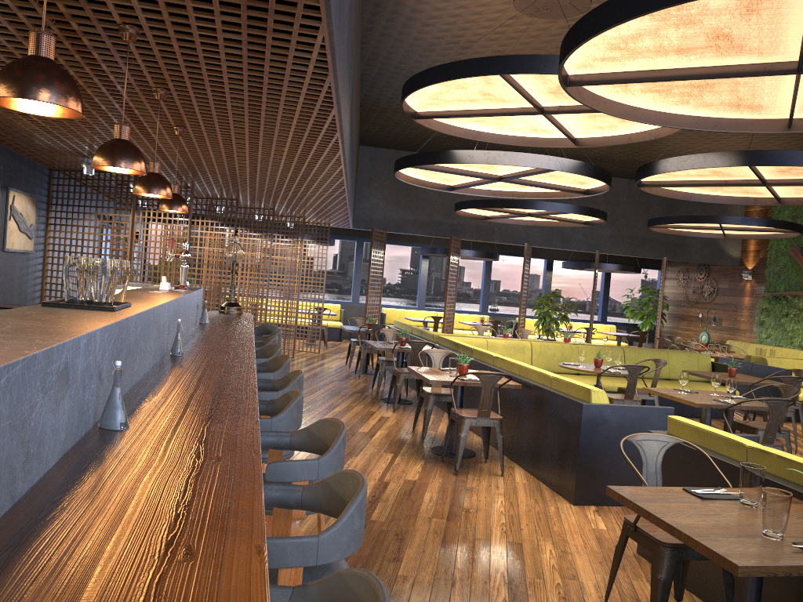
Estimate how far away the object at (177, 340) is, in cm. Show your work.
Opposite edges: (178, 319), (180, 356)
Actual size ≈ 21.1 cm
Size in the image = √((180 - 178)² + (356 - 319)²) = 37 px
Focal length ≈ 700 px
Distance from the camera = focal length × actual size / size in the image = 700 × 21.1 / 37 = 399.2 cm
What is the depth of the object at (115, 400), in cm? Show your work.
Opposite edges: (115, 360), (123, 430)
Actual size ≈ 21.2 cm
Size in the image = √((123 - 115)² + (430 - 360)²) = 70 px
Distance from the camera = focal length × actual size / size in the image = 700 × 21.2 / 70 = 212.0 cm
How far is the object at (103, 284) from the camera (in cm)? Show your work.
Opposite edges: (104, 258), (103, 305)
Actual size ≈ 19.2 cm
Size in the image = √((104 - 103)² + (305 - 258)²) = 47 px
Distance from the camera = focal length × actual size / size in the image = 700 × 19.2 / 47 = 286.0 cm
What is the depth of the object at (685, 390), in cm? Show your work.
Opposite edges: (674, 389), (698, 392)
Actual size ≈ 24.2 cm
Size in the image = √((698 - 674)² + (392 - 389)²) = 24 px
Distance from the camera = focal length × actual size / size in the image = 700 × 24.2 / 24 = 705.8 cm
